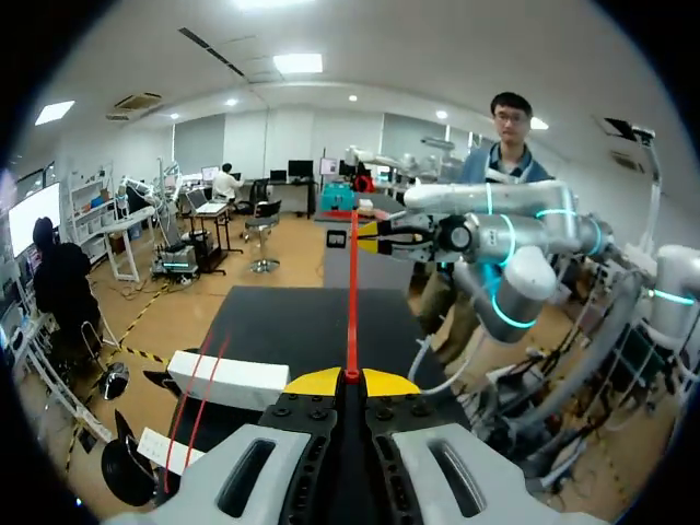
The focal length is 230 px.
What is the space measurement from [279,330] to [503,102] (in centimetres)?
107.8

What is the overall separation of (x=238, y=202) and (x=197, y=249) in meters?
0.765

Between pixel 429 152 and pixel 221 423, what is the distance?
5.600m

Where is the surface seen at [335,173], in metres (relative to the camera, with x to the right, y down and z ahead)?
(-0.404, -1.964, 4.395)

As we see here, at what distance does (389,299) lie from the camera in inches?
34.46

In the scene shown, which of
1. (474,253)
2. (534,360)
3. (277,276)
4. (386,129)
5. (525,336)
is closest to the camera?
(474,253)

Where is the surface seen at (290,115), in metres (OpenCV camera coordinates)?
(-1.350, -3.231, 3.907)

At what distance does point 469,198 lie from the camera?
53.8 centimetres

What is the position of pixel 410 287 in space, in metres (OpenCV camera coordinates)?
(0.599, 0.181, 2.457)

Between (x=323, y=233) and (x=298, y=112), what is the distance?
274.9 cm

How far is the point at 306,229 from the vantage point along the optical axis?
3.963m

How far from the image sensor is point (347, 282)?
1975 mm

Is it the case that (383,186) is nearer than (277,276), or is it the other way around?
(277,276)

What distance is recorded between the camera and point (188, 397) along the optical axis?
0.391 m

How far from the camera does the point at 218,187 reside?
3.848 metres

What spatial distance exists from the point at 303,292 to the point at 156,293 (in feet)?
7.261

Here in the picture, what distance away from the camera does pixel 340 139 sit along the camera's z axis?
436.6cm

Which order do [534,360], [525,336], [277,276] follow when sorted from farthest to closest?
[277,276] > [525,336] > [534,360]

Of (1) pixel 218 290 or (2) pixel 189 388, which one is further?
(1) pixel 218 290

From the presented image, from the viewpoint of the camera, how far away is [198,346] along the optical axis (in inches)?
56.06

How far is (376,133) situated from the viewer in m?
4.363

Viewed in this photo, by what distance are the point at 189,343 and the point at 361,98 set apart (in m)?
4.418

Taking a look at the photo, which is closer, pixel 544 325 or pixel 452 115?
pixel 544 325
